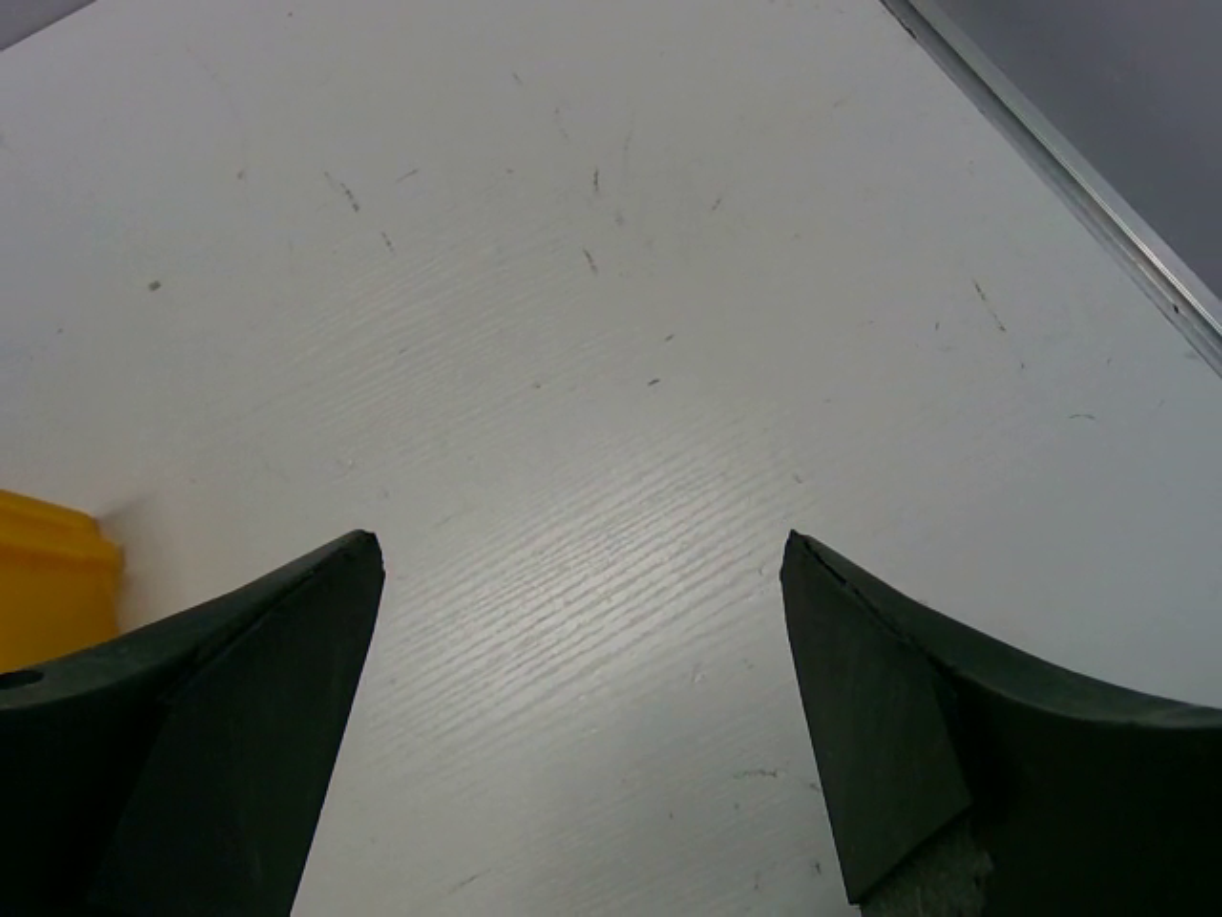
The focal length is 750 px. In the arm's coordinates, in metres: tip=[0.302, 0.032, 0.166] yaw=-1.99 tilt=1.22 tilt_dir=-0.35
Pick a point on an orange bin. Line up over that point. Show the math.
Orange bin: at (48, 574)
Spot straight below the gripper: (667, 635)
Offset right in the picture ≈ -0.245 m
Offset up in the picture ≈ 0.021 m
Picture right, in the arm's axes = (cos(yaw), sin(yaw)) = (cos(-1.99), sin(-1.99)) = (-0.407, -0.913)
Picture up, in the arm's axes = (-sin(yaw), cos(yaw)) = (0.913, -0.407)
Move = offset right * picture right + offset up * picture up = -0.245 * (-0.407, -0.913) + 0.021 * (0.913, -0.407) = (0.119, 0.215) m
Target = tip + move = (0.302, 0.032) + (0.119, 0.215) = (0.421, 0.247) m
Distance to move = sqrt(0.119^2 + 0.215^2) = 0.246 m
Lined up already (within 0.02 m)? 0.246 >= 0.02, so no
